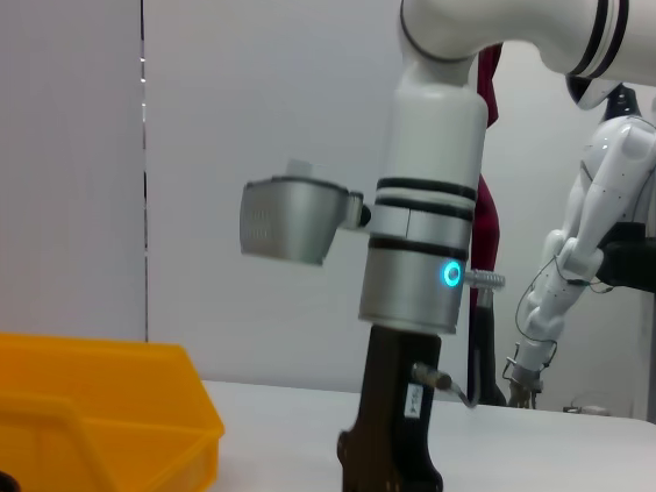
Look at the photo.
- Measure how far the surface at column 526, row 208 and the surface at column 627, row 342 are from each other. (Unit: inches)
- 21.2 in
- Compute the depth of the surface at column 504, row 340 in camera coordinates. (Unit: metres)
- 2.385 m
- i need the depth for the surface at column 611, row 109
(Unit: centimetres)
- 200.4 cm
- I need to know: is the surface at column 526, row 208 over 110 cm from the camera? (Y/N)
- Y
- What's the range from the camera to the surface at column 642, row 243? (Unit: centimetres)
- 190.0 cm
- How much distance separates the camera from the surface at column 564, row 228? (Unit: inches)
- 82.5 in
